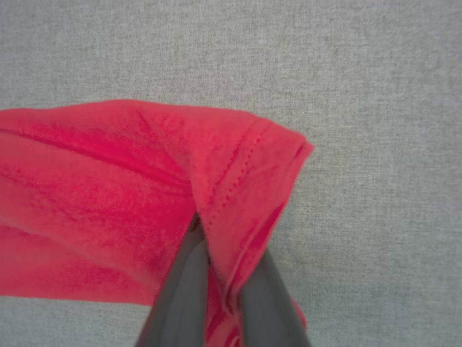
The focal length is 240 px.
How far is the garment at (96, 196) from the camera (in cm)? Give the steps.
Real span: about 12.6 cm
Edge pixels: (77, 299), (114, 101)
Span in the image = sqrt((114 - 77)^2 + (299 - 101)^2) = 201 px
Depth = focal length * real span / span in the image = 240 * 12.6 / 201 = 15.0 cm
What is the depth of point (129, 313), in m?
0.150
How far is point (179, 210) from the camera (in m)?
0.131
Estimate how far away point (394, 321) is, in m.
0.124
